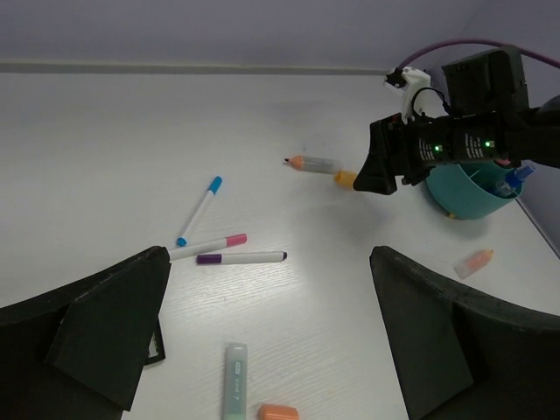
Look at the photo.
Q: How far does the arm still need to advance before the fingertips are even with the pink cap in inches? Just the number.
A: 7.2
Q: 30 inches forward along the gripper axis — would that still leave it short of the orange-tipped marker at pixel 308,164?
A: Nope.
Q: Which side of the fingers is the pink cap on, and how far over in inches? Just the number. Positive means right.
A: -2.1
